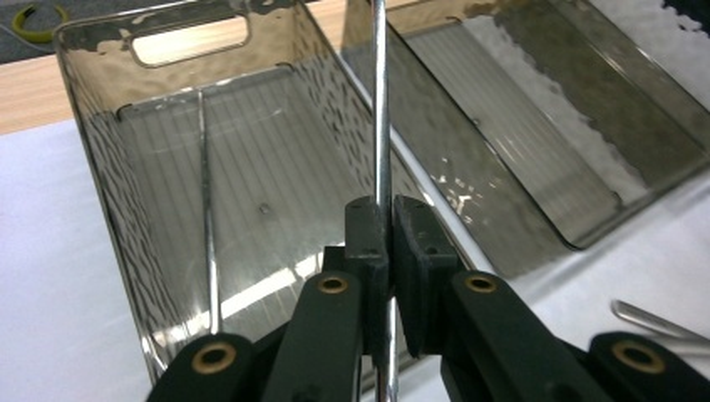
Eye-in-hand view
Which of pixel <496, 263> or the thin shiny metal chopstick at <380, 109> is the shorter distance from the camera?
Answer: The nearer to the camera, of pixel <496, 263> and the thin shiny metal chopstick at <380, 109>, is the thin shiny metal chopstick at <380, 109>.
In this picture, how far from the camera is pixel <245, 231>? (in mm)
Answer: The range from the camera to pixel <245, 231> is 254mm.
Check whether pixel <575, 180> lies at a greater depth than pixel <208, 272>.
Answer: Yes
What's the spatial distance between the thin shiny metal chopstick at <380, 109> and pixel <426, 104>? (in mm)
Answer: The actual distance between the thin shiny metal chopstick at <380, 109> and pixel <426, 104> is close to 180mm.
Distance, pixel <596, 153> to pixel <245, 231>? (in mm)
Answer: A string stretched from pixel <596, 153> to pixel <245, 231> would measure 306mm.
Depth reading at pixel <426, 104>? (in mm)
Answer: Relative to the camera, pixel <426, 104> sits at a depth of 262mm.
Along the viewing direction, how far away is pixel <196, 166>? (in mm)
Answer: Seen from the camera, pixel <196, 166> lies at a depth of 271mm.
Need depth of pixel <596, 153> from the camera. (in mm)
Answer: Pixel <596, 153> has a depth from the camera of 320mm.
